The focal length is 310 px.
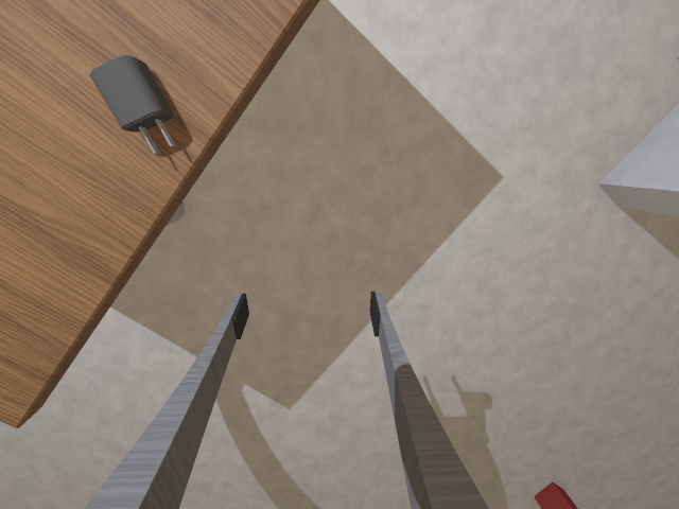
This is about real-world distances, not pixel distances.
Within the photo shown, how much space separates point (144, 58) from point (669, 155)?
1.223m

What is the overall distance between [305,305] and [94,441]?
959 mm

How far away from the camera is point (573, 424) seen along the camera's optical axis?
4.266ft

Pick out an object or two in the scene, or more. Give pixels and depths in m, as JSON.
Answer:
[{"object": "charger", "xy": [133, 97], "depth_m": 0.197}]

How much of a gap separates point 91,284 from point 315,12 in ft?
2.805

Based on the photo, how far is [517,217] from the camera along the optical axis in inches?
39.52

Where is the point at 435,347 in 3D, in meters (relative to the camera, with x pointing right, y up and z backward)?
(0.352, -0.341, -1.133)

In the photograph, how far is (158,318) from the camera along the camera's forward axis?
1021 mm

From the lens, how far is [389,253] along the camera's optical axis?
1.010 metres

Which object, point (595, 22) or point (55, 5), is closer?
point (55, 5)

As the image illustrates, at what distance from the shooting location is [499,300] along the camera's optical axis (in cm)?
109.3

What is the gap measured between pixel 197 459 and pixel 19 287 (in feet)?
4.162

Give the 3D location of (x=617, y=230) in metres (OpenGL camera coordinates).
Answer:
(0.941, 0.081, -1.043)

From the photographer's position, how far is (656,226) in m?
1.049

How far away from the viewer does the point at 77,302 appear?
0.862 feet

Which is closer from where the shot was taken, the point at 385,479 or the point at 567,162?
the point at 567,162

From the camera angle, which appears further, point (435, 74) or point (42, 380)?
point (435, 74)

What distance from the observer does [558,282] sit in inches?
42.82
